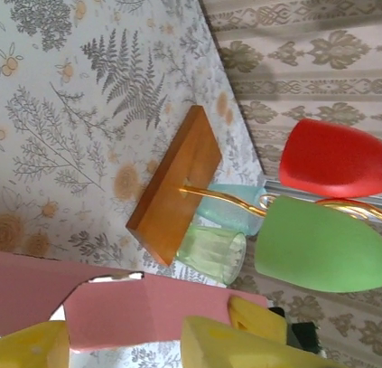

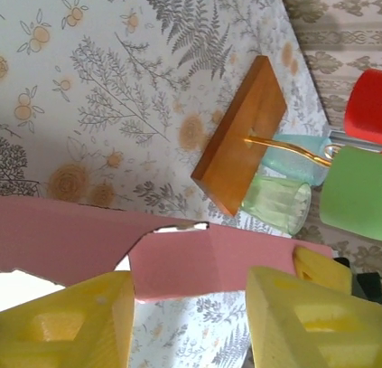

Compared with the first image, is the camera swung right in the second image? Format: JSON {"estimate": "no"}
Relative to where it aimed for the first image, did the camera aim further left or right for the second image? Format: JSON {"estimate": "left"}
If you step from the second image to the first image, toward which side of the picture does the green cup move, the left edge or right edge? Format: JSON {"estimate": "left edge"}
